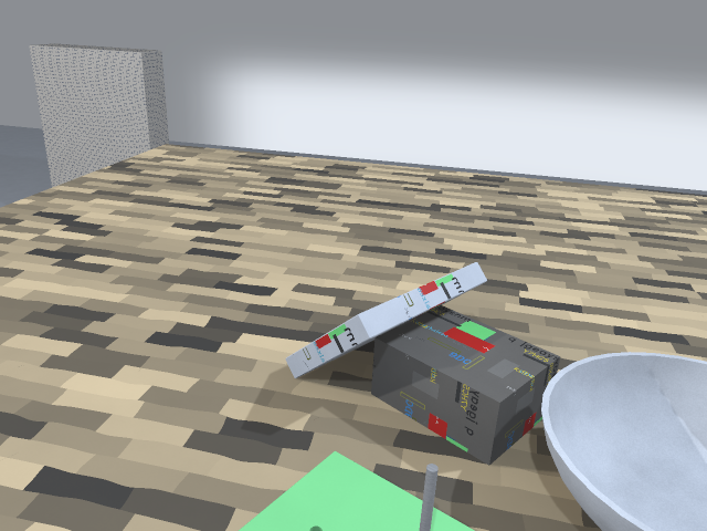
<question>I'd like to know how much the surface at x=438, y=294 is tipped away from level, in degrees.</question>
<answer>47 degrees</answer>
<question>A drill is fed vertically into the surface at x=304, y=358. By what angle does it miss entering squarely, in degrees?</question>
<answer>90 degrees</answer>
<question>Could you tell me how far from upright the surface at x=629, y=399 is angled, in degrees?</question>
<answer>38 degrees</answer>
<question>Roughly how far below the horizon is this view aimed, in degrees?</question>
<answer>23 degrees</answer>
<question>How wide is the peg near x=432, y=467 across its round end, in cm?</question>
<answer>0.4 cm</answer>
